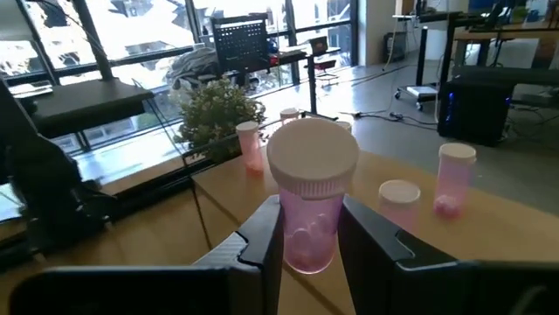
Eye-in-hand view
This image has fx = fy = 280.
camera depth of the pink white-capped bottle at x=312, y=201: 8.5 centimetres.
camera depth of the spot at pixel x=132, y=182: 66.4 centimetres.
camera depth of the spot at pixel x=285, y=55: 251.3 centimetres.
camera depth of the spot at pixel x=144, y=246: 47.0 centimetres.
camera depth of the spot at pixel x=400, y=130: 276.3 centimetres.
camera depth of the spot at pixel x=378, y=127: 287.7 centimetres.
